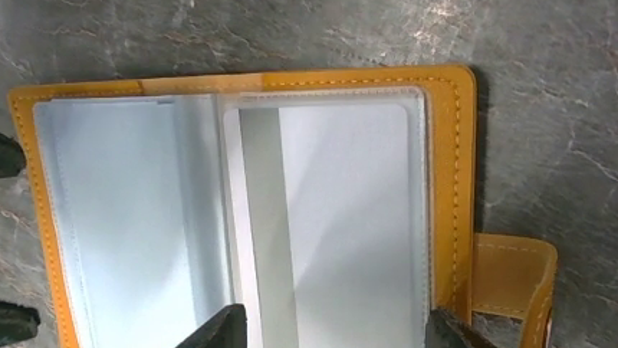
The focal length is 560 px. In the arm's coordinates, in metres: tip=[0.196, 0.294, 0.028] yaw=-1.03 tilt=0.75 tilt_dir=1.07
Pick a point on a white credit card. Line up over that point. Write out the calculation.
White credit card: pixel (345, 245)
Spot straight below the gripper: (351, 306)
Error right in the image ≈ -0.001 m
Error up in the image ≈ 0.017 m
Image right, in the arm's axes = (cos(yaw), sin(yaw)) = (cos(-1.03), sin(-1.03)) = (0.515, -0.857)
Image up, in the arm's axes = (-sin(yaw), cos(yaw)) = (0.857, 0.515)
Move = error right × image right + error up × image up = -0.001 × (0.515, -0.857) + 0.017 × (0.857, 0.515) = (0.014, 0.010) m
New position = tip + move = (0.196, 0.294) + (0.014, 0.010) = (0.210, 0.304) m
Distance to move = √(0.014² + 0.010²) = 0.017 m
Lined up already (within 0.02 m)? 0.017 < 0.02, so yes
